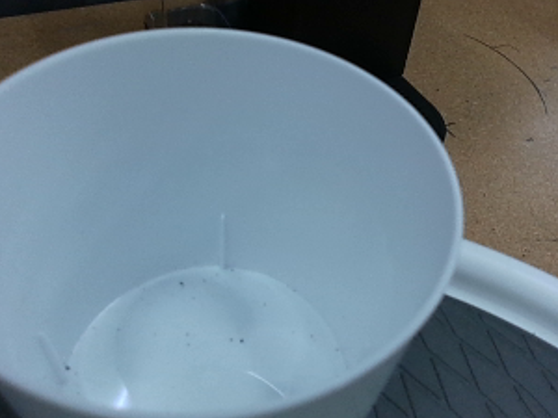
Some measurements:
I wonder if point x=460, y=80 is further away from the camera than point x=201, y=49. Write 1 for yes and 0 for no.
1

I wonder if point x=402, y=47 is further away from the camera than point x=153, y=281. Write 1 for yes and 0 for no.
1

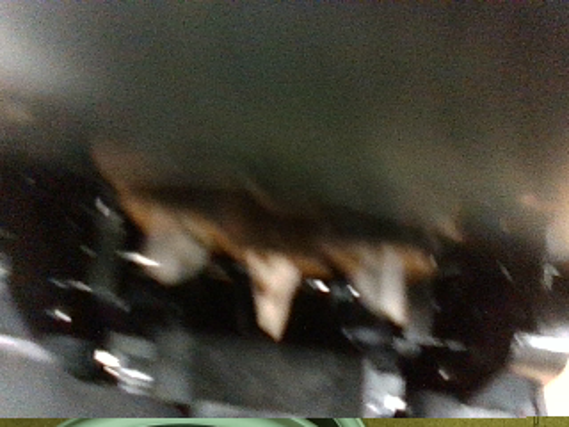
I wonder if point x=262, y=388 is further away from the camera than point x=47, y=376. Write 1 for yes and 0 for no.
0

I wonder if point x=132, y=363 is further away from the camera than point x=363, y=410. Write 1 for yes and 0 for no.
1

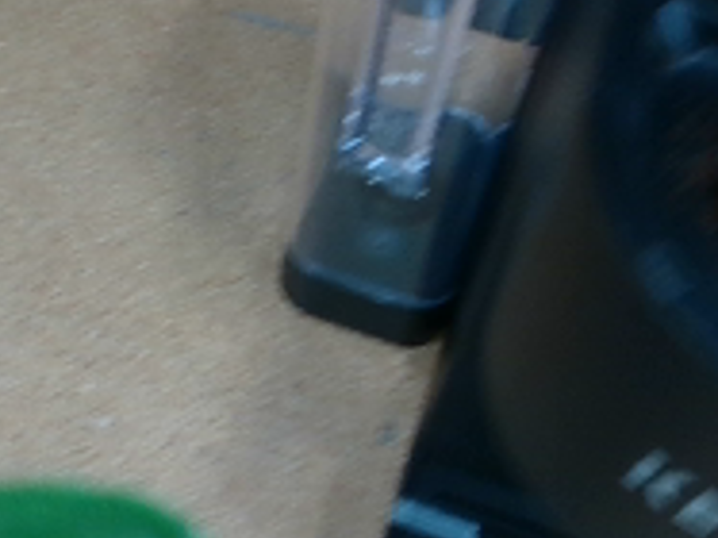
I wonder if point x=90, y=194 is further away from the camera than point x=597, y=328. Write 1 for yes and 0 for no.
1

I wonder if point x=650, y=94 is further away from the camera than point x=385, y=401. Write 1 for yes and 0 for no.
0

